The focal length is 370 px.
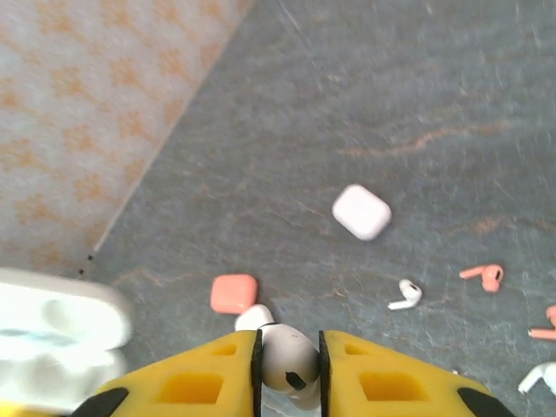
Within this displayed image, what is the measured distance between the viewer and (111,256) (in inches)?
24.58

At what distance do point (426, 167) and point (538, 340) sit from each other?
179 mm

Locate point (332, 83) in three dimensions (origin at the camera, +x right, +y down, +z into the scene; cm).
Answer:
(7.3, -16.7, 49.3)

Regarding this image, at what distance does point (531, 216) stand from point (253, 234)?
0.965 feet

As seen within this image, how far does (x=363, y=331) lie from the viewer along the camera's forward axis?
0.34 m

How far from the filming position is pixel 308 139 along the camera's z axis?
476mm

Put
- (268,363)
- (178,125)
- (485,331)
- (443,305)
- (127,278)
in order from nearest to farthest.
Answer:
1. (268,363)
2. (485,331)
3. (443,305)
4. (127,278)
5. (178,125)

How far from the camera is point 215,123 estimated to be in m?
0.61

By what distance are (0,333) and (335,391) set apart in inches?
4.76

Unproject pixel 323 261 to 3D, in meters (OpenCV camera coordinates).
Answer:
(0.049, 0.056, 0.393)

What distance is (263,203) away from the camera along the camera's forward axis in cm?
47.6

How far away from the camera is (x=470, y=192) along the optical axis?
0.33 m

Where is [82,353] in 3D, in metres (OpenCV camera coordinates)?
(-0.068, 0.050, 0.130)

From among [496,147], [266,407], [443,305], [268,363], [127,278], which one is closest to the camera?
[268,363]

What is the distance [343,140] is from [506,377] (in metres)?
0.29

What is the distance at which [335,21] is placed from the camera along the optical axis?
0.54 m

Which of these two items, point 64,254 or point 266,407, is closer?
point 266,407

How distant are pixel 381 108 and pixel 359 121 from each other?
0.03 meters

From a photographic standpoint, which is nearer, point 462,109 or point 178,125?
point 462,109

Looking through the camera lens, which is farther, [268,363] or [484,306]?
[484,306]

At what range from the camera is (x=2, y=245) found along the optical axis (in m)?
0.63

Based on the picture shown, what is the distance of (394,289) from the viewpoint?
13.34 inches

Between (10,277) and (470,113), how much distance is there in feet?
1.28
